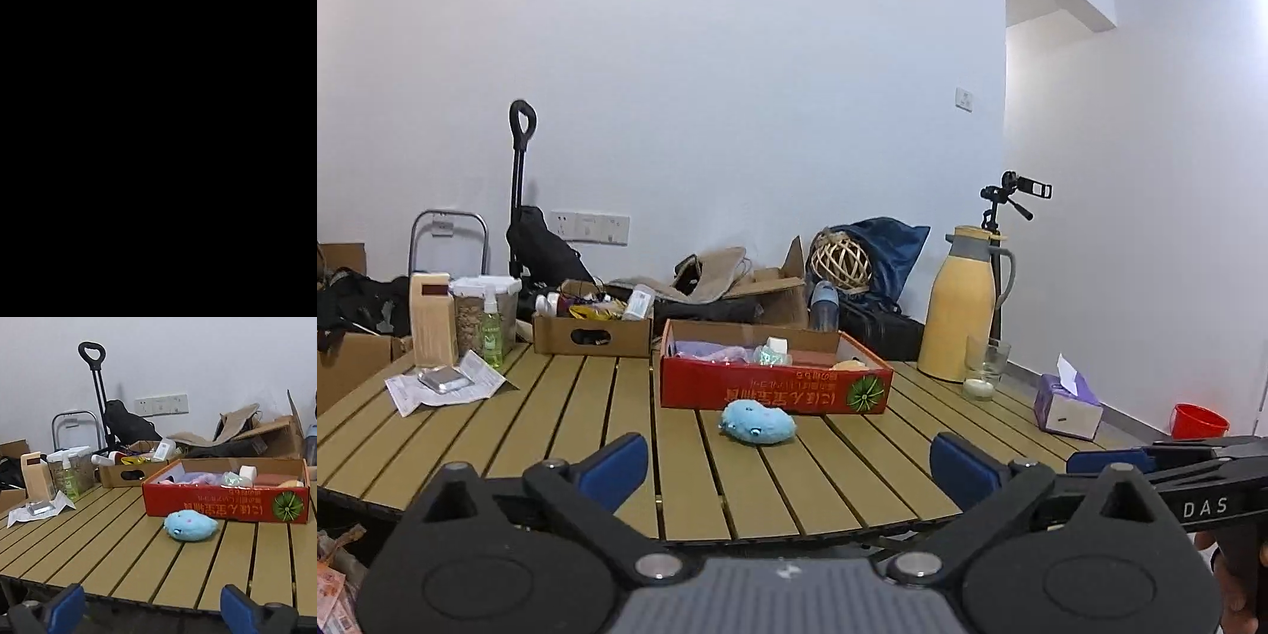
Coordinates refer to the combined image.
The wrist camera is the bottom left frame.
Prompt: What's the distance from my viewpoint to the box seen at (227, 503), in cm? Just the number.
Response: 54.8

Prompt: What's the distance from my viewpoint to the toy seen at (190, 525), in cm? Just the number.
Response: 49.0

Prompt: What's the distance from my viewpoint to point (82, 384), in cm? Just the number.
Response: 149.0

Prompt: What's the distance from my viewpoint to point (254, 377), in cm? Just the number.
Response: 122.6

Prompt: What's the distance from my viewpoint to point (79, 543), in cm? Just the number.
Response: 54.8

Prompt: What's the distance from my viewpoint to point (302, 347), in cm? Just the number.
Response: 111.8

